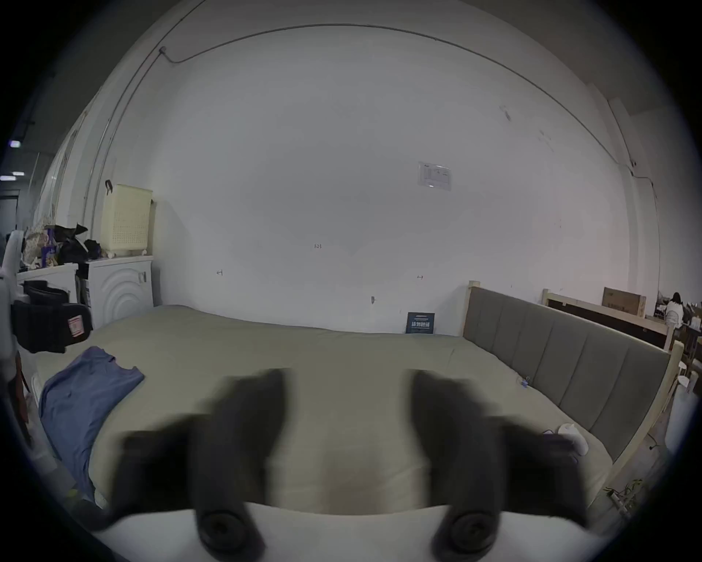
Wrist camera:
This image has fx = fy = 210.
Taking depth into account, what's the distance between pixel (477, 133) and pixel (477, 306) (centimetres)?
Roughly 121.1 cm
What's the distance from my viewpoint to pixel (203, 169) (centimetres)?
Roughly 107.7 cm
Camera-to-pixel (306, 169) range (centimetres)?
Roughly 110.1 cm
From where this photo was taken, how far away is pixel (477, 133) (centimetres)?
Roughly 105.0 cm
